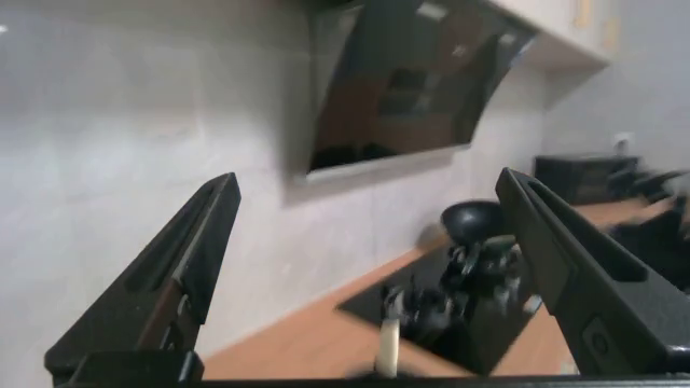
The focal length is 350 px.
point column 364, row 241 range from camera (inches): 43.1
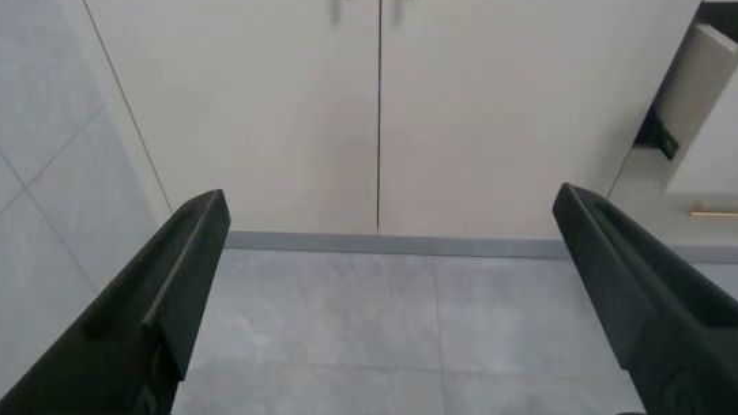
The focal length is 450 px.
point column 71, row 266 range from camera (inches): 22.7
